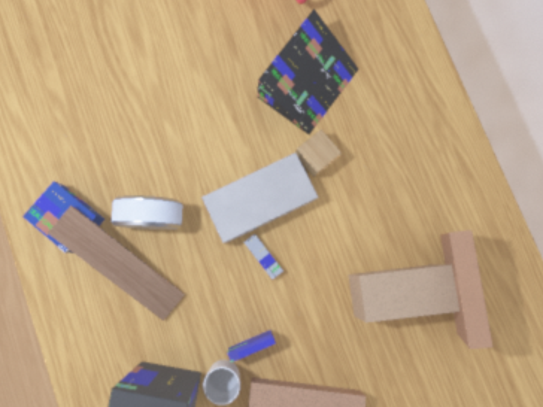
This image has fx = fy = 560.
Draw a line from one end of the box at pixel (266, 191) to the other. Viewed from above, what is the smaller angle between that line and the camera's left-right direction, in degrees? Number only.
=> 26
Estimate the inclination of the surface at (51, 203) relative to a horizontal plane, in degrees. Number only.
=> 0
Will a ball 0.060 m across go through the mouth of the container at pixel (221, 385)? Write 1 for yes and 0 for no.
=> 0
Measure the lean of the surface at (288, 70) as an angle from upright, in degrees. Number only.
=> 49
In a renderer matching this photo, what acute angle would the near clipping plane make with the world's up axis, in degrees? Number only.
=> 84
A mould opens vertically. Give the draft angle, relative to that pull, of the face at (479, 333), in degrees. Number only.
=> 76
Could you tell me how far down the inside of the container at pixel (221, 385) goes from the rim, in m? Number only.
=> 0.056
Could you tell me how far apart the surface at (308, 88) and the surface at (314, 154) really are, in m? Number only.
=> 0.090
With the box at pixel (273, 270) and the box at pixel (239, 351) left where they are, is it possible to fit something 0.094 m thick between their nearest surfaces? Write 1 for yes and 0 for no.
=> 0
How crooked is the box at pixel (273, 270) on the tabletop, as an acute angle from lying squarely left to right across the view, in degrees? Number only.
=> 52
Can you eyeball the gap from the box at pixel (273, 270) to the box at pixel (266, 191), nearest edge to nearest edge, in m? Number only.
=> 0.006
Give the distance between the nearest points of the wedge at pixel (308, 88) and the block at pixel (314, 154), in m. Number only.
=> 0.007
